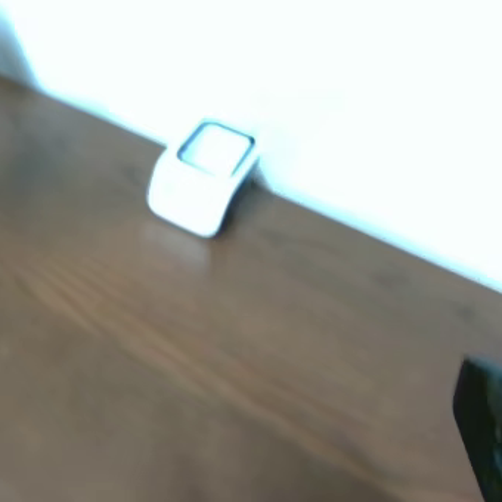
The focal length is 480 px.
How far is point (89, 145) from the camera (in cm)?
64.3
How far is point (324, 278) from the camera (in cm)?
52.1
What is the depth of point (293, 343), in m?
0.429
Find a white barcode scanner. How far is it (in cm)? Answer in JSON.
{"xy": [201, 172], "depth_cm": 51.0}
